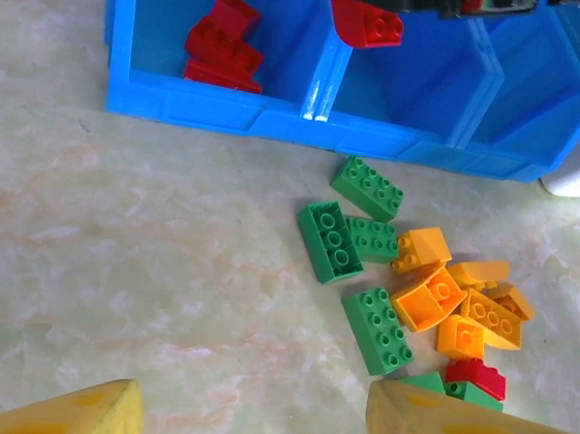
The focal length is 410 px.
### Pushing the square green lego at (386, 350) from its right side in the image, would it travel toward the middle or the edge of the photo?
The middle.

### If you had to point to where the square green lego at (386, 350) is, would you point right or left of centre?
Right.

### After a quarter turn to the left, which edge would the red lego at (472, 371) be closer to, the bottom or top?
Top.

